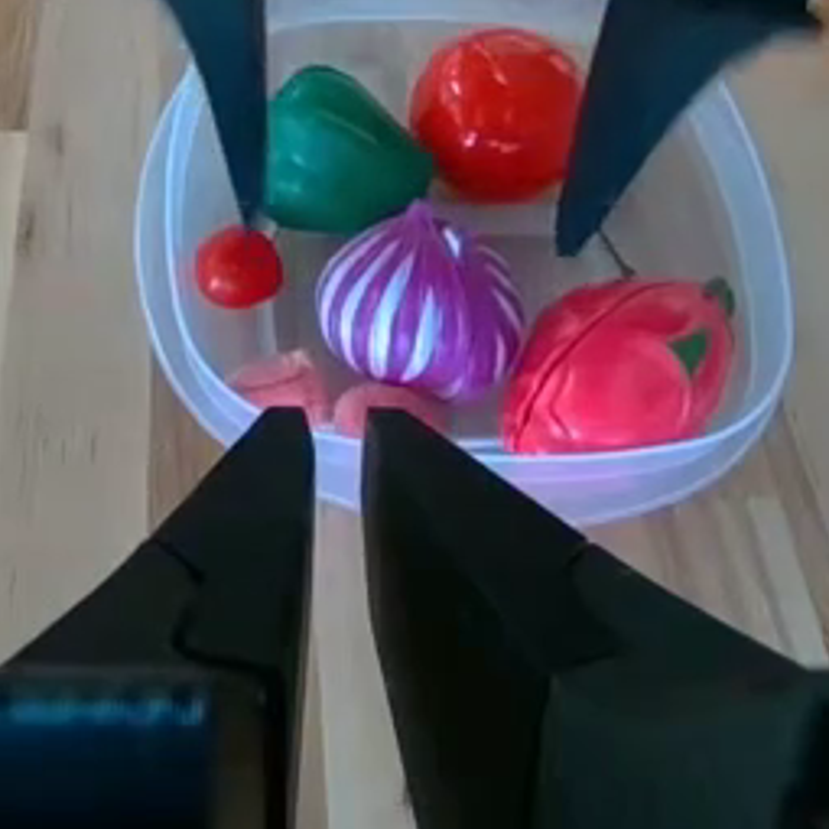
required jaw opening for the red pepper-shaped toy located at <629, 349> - 5.3 centimeters
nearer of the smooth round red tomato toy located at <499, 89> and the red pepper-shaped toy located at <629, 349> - The red pepper-shaped toy
